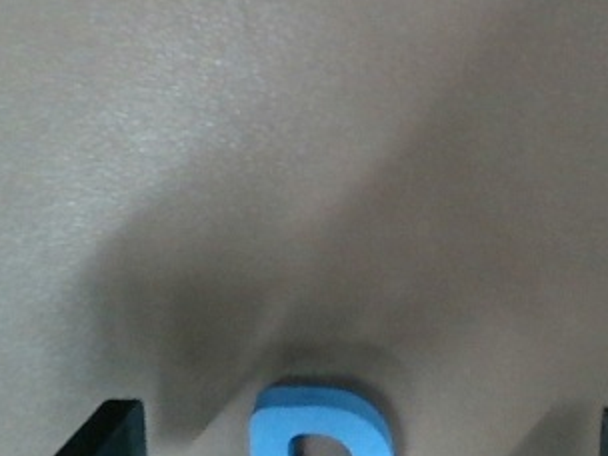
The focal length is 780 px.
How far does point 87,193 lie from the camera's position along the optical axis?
0.508ft

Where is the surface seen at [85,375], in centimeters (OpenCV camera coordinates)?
(-4.3, 2.9, 16.7)

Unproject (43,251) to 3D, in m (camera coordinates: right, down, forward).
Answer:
(-0.049, 0.004, 0.159)

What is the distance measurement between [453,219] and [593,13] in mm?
47

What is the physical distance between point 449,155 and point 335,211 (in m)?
0.024

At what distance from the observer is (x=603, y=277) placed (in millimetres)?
149

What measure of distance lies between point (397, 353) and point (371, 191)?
0.034 metres

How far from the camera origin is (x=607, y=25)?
13.4 centimetres

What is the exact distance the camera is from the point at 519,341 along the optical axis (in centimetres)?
15.5

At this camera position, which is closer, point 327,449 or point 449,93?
point 449,93

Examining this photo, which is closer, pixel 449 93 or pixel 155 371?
pixel 449 93

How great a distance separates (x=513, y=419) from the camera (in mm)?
160

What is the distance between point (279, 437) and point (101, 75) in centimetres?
7.8

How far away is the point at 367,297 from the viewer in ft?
0.510

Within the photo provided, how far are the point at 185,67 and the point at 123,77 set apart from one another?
0.038ft

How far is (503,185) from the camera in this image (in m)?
0.145

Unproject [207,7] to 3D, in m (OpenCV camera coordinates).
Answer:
(-0.017, -0.040, 0.141)

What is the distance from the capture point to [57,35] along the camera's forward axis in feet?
0.479

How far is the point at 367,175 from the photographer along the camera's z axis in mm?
148

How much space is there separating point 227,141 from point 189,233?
0.020 m
